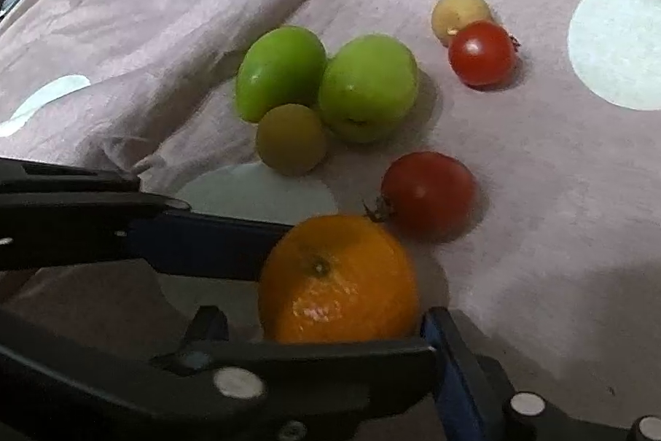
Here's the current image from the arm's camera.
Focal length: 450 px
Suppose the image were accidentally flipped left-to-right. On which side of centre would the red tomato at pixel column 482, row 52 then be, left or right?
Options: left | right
left
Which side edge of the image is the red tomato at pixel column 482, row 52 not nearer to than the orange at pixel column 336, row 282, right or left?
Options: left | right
left
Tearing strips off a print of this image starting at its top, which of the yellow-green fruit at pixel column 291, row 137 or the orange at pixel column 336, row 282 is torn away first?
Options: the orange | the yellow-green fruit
the yellow-green fruit
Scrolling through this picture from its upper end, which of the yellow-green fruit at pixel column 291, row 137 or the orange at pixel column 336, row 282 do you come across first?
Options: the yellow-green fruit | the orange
the yellow-green fruit
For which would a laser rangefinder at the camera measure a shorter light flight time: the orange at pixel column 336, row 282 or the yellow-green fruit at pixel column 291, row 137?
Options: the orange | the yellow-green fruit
the orange
